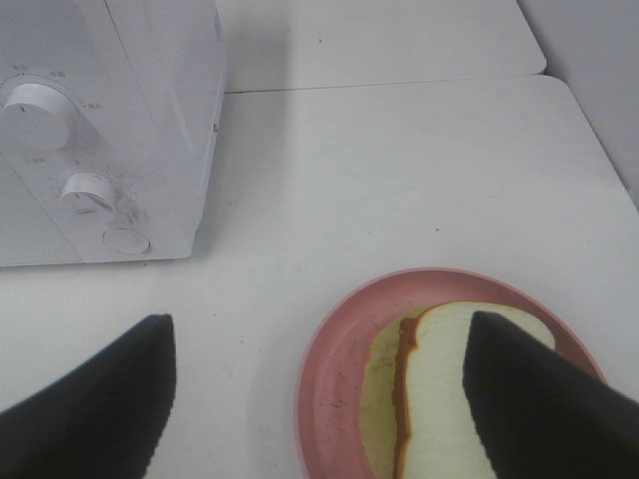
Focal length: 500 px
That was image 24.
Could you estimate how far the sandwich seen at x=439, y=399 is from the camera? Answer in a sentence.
The sandwich seen at x=439, y=399 sits about 0.309 m away.
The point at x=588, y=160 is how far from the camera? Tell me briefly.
Around 0.500 m.
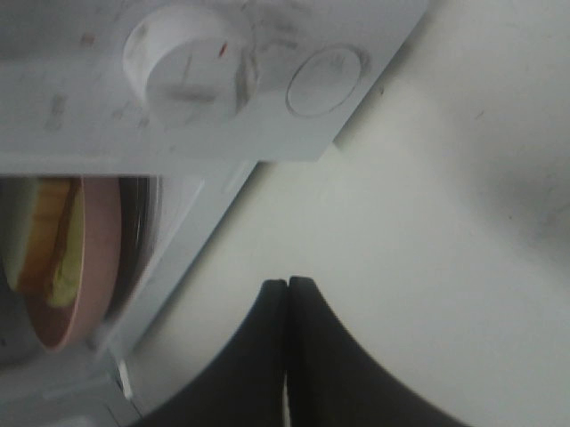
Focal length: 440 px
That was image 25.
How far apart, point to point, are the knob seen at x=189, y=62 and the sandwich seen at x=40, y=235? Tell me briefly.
Close to 0.288 m.
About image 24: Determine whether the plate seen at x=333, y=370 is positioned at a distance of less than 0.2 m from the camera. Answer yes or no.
no
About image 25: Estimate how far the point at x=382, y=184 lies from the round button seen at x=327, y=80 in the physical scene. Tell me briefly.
0.063 m
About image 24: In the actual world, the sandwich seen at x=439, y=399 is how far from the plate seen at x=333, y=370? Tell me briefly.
About 0.086 m apart.
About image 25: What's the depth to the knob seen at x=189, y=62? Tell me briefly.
0.121 m, roughly.
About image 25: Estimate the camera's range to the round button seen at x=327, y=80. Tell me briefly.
Roughly 0.180 m.
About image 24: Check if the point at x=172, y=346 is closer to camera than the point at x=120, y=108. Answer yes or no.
yes
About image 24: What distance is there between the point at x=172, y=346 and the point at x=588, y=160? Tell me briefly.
Straight line: 0.496 m.
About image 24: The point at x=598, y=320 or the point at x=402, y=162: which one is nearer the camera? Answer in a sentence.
It's the point at x=598, y=320.
